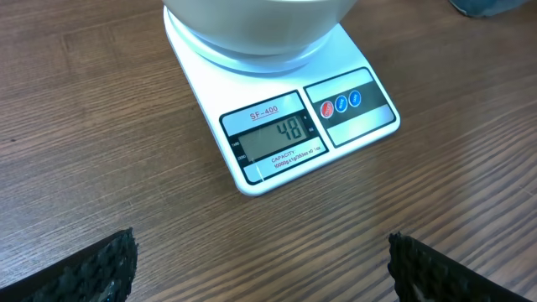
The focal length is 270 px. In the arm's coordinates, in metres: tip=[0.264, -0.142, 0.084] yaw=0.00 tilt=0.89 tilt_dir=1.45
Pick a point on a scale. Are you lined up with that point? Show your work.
Scale: at (297, 107)
Where the gripper would land if lowered vertically: (245, 260)
Offset right in the image ~ 0.034 m
Offset up in the image ~ 0.111 m
Image right, in the arm's axes = (cos(yaw), sin(yaw)) = (cos(0.00), sin(0.00)) = (1.000, 0.000)
Image up, in the arm's axes = (-sin(yaw), cos(yaw)) = (0.000, 1.000)
Move = offset right * image right + offset up * image up = 0.034 * (1.000, 0.000) + 0.111 * (0.000, 1.000) = (0.034, 0.111) m
Goal = tip + move = (0.264, -0.142) + (0.034, 0.111) = (0.298, -0.031) m
Length of the move = sqrt(0.034**2 + 0.111**2) = 0.116 m
Lined up (within 0.02 m)? 0.116 >= 0.02, so no
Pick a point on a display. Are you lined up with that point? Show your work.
Display: at (274, 137)
Where the gripper would land if lowered vertically: (245, 260)
Offset right in the image ~ 0.016 m
Offset up in the image ~ 0.085 m
Image right, in the arm's axes = (cos(yaw), sin(yaw)) = (cos(0.00), sin(0.00)) = (1.000, 0.000)
Image up, in the arm's axes = (-sin(yaw), cos(yaw)) = (0.000, 1.000)
Move = offset right * image right + offset up * image up = 0.016 * (1.000, 0.000) + 0.085 * (0.000, 1.000) = (0.016, 0.085) m
Goal = tip + move = (0.264, -0.142) + (0.016, 0.085) = (0.280, -0.057) m
Length of the move = sqrt(0.016**2 + 0.085**2) = 0.086 m
Lined up (within 0.02 m)? 0.086 >= 0.02, so no
